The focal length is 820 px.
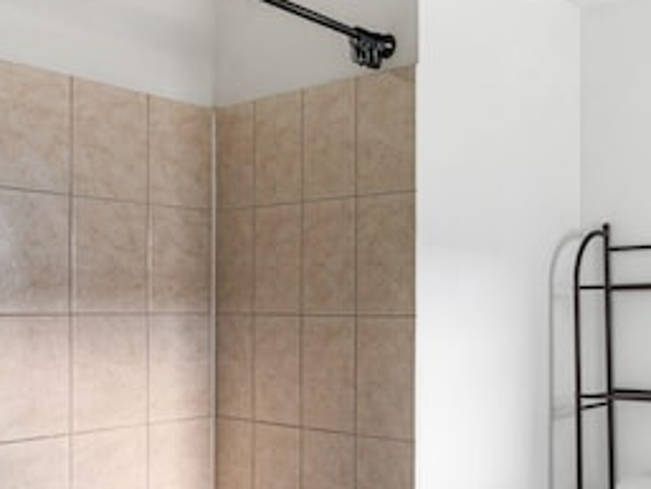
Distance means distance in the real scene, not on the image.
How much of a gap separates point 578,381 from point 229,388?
40.2 inches

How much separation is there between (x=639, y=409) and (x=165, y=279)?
4.68ft

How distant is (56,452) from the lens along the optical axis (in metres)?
2.19

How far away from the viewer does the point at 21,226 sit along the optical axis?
86.0 inches

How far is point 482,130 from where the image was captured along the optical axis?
86.5 inches

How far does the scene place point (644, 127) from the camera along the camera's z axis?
2.41 meters

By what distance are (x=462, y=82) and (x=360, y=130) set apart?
0.95ft

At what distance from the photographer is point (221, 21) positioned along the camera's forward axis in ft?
8.57

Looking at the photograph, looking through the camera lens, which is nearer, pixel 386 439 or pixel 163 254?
pixel 386 439

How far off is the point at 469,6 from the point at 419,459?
3.86 ft

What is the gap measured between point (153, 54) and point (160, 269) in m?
0.59

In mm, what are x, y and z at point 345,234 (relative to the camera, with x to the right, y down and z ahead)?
(62, -22, 2138)

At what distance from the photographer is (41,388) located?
2178mm

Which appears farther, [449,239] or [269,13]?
[269,13]

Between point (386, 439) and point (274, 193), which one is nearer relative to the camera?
point (386, 439)

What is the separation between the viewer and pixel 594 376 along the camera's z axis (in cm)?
244

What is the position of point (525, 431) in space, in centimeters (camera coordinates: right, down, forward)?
(57, 54, 226)

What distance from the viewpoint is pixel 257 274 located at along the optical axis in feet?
7.80

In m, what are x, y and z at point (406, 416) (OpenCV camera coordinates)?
(0.20, 0.41, 1.95)

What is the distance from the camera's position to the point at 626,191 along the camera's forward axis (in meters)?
2.43

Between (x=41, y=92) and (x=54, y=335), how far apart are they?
23.2 inches
